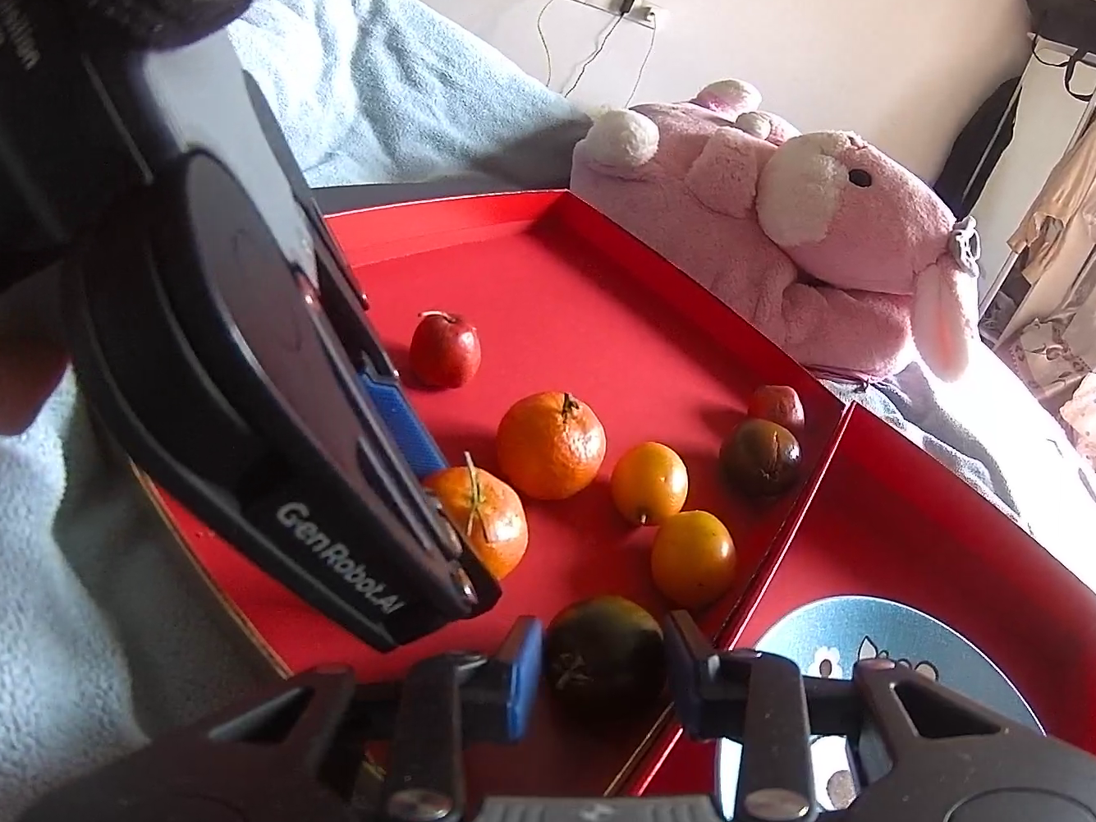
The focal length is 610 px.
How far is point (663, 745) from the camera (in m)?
0.133
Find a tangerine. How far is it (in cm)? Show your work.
Position in the image: (550, 440)
Opposite edges: (496, 445), (606, 445)
Size in pixels = 606 - 496 = 110 px
Real size: about 4.0 cm
Depth = focal length * real size / size in pixels = 610 * 4.0 / 110 = 22.2 cm
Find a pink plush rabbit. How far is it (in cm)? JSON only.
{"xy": [815, 236], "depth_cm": 43.5}
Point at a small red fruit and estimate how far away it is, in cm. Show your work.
Position in the image: (446, 344)
Opposite edges: (439, 386), (452, 314)
Size in pixels = sqrt((452 - 439)^2 + (386 - 314)^2) = 73 px
Real size: about 3.0 cm
Depth = focal length * real size / size in pixels = 610 * 3.0 / 73 = 25.1 cm
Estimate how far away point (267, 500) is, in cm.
6.9
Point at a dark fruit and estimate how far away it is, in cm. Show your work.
Position in the image: (760, 455)
Opposite edges: (719, 458), (800, 458)
Size in pixels = 800 - 719 = 81 px
Real size: about 3.9 cm
Depth = focal length * real size / size in pixels = 610 * 3.9 / 81 = 29.4 cm
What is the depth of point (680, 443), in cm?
29.6
